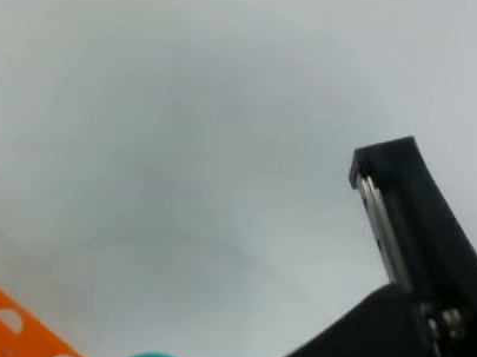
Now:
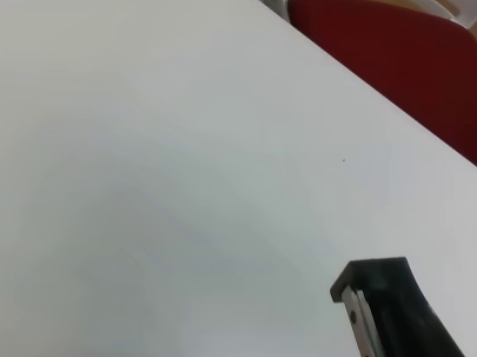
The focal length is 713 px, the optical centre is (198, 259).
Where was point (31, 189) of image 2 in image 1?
[65, 66]
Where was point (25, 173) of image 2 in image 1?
[58, 51]
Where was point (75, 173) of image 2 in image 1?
[110, 48]
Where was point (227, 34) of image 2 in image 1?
out of view
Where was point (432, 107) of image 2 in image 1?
out of view
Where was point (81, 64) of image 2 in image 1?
out of view
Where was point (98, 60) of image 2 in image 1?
out of view
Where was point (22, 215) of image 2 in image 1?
[58, 93]
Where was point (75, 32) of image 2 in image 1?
out of view
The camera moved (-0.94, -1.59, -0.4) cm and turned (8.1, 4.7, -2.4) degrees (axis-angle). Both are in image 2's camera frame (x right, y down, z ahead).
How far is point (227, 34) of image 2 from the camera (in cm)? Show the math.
Same point in image 1: out of view, so can't triangulate
Depth by eye: about 62.7 cm
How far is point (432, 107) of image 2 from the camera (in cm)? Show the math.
Same point in image 1: out of view, so can't triangulate
Depth by eye: about 110.1 cm
